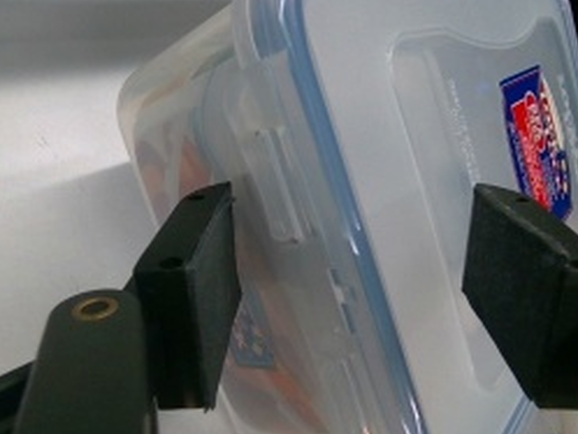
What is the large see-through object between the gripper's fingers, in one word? Container
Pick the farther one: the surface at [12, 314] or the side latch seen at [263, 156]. surface at [12, 314]
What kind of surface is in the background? A plain, pale grey surface
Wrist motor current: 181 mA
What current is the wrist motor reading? 181 mA
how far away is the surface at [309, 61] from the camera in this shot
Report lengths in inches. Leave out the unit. 3.6
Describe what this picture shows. A clear plastic container with a blue-edged lid sits between the two black fingers of a gripper, against a pale grey surface.
